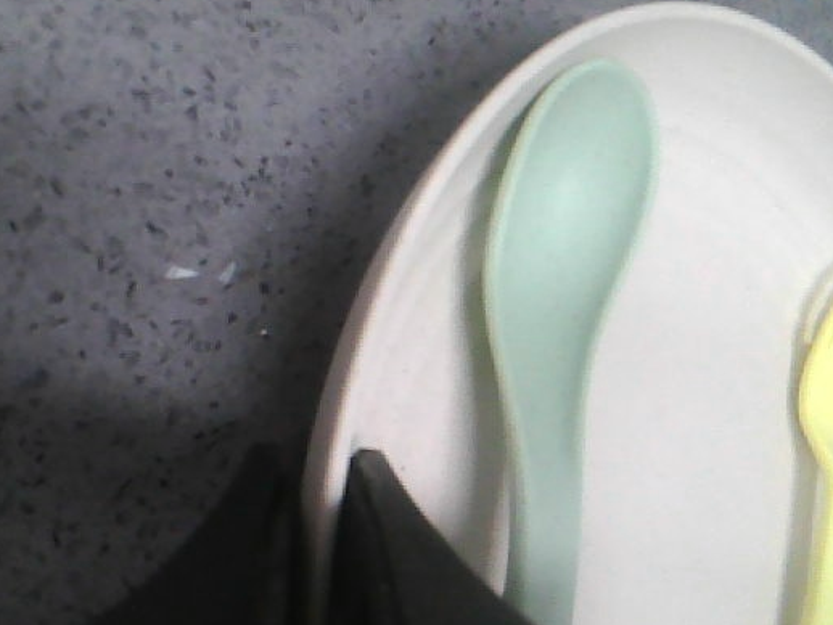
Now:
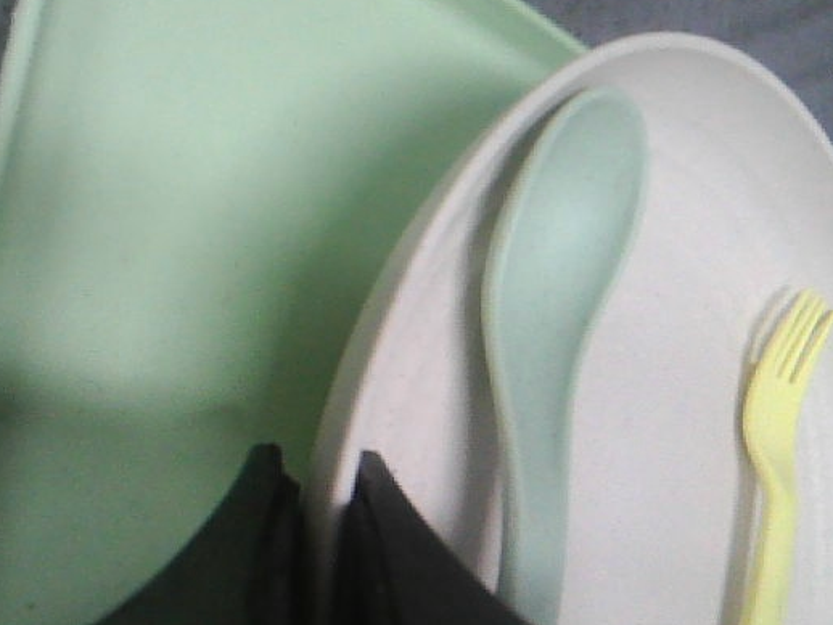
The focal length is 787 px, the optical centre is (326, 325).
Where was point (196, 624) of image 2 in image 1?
on the gripper
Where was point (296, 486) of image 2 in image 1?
on the gripper
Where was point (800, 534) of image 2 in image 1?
out of view
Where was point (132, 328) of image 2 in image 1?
out of view
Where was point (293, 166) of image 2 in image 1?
out of view
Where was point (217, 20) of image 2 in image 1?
out of view
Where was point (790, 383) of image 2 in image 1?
out of view
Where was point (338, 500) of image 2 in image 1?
moved
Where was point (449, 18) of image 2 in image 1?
out of view
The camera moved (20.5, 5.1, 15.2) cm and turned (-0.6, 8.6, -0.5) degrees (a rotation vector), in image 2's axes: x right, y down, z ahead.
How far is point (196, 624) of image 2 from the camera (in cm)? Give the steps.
In image 1: it moves with the camera, so can't triangulate
Depth by eye ≈ 7.2 cm
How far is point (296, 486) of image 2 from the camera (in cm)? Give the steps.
In image 1: it moves with the camera, so can't triangulate
Depth by eye ≈ 11.6 cm
